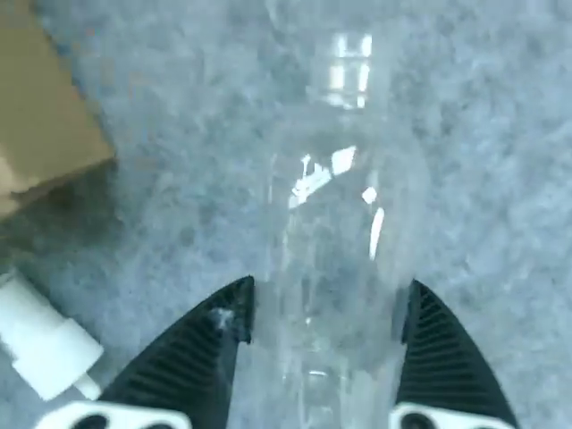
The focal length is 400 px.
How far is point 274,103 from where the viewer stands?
112 mm

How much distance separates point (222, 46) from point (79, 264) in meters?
0.085

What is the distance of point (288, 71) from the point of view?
10.9 centimetres

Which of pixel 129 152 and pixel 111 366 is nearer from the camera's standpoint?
pixel 129 152

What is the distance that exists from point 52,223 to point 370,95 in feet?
0.352

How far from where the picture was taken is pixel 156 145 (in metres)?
0.119

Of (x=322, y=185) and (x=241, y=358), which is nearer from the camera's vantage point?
(x=322, y=185)

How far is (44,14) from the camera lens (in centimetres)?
11.0

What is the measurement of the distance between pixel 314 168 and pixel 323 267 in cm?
3.2

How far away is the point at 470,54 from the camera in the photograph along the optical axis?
0.104 metres

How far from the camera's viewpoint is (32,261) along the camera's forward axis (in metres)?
0.136

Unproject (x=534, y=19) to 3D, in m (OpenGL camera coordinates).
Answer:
(0.060, 0.049, -0.100)

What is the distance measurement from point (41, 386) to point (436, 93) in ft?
0.493

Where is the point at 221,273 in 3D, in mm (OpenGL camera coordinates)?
(-24, -19, -131)

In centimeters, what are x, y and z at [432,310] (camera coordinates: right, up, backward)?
(3.6, -2.5, -10.7)

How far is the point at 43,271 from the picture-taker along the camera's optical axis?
137 mm

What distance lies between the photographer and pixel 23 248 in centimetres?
13.5

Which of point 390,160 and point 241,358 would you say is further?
point 241,358

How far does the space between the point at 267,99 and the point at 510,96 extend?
0.065 m

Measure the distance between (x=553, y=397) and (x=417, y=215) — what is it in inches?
3.33

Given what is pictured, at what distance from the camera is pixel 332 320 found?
131 mm
